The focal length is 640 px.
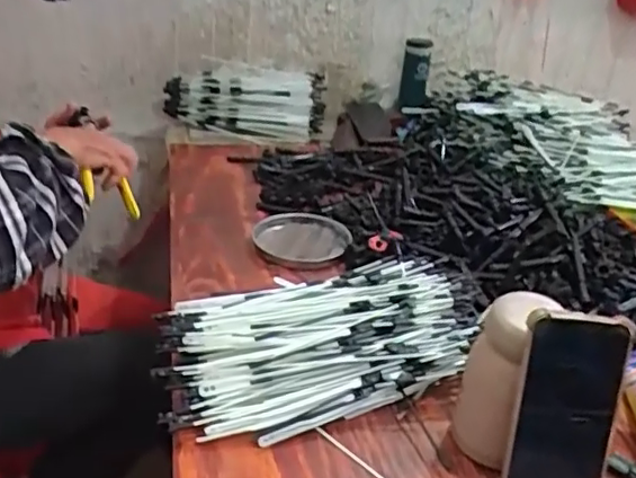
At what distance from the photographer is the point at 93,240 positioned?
1335mm

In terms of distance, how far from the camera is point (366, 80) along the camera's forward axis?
1.471 m

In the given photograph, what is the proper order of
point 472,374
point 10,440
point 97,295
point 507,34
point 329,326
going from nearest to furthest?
point 472,374 → point 329,326 → point 10,440 → point 97,295 → point 507,34

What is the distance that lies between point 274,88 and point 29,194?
70.0cm

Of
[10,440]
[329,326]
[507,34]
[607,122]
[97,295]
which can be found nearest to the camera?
[329,326]

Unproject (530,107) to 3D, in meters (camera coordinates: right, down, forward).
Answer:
(0.413, -0.255, 1.250)

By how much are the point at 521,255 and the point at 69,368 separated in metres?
0.592

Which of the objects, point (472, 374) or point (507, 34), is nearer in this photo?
point (472, 374)

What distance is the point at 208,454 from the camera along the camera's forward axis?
54.1 centimetres

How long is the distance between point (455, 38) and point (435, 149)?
0.424 m

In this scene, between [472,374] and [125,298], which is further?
[125,298]

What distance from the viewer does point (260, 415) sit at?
1.835 ft

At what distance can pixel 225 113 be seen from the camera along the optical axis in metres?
1.252

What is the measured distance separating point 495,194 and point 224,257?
0.376 meters

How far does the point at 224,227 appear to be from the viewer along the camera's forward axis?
2.900 feet

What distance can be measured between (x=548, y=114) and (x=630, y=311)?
585mm

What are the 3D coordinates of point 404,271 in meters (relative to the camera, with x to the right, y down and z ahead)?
(0.098, 0.036, 0.728)

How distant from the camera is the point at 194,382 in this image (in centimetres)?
57.1

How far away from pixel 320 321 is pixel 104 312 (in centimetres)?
59.5

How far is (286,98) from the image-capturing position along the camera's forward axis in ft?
4.267

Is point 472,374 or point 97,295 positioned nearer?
point 472,374

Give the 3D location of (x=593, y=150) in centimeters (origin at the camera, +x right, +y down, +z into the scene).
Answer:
(49.7, -15.9, 116.2)

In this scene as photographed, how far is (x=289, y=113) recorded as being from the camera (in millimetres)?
1308
